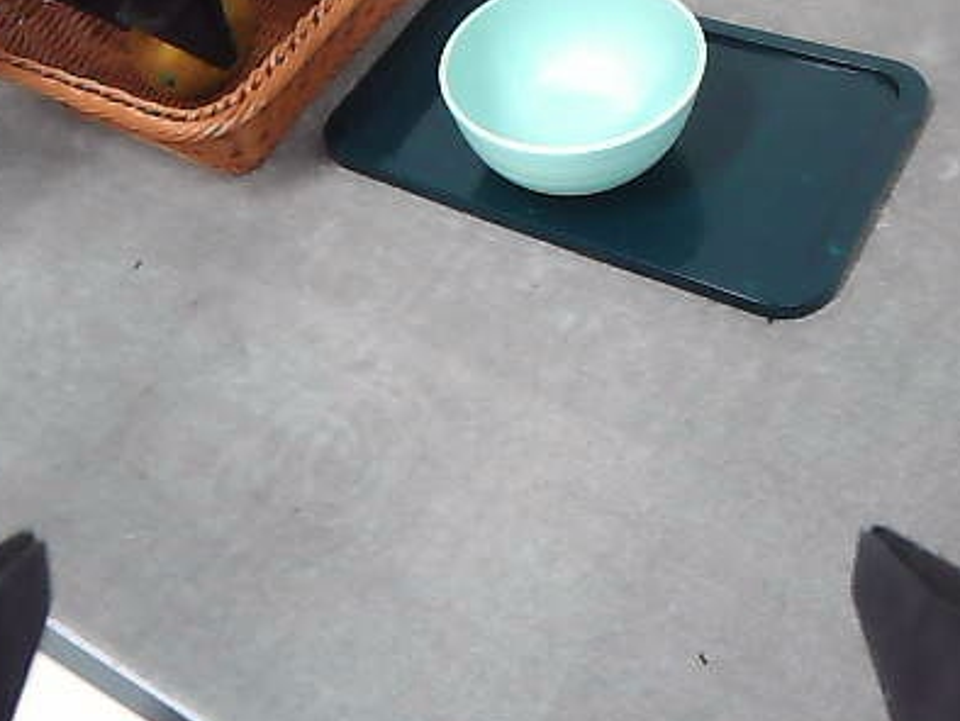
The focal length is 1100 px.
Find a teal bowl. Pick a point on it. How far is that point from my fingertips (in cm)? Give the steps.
Where the fingertips would meet: at (459, 565), depth ≈ 12.3 cm
Teal bowl: at (568, 79), depth ≈ 54.5 cm
Forward = object depth − fingertip depth = 54.5 − 12.3 = 42.2 cm
Right of the fingertips ≈ 5.8 cm
Down from the fingertips ≈ -14.0 cm
Total distance = √(forward² + right² + down²) = √(42.2² + 5.8² + (-14.0)²) = 44.8 cm
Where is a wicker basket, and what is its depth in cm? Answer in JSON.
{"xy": [23, 37], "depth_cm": 59.7}
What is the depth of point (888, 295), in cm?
46.4
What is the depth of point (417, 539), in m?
0.430
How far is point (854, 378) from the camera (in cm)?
44.3
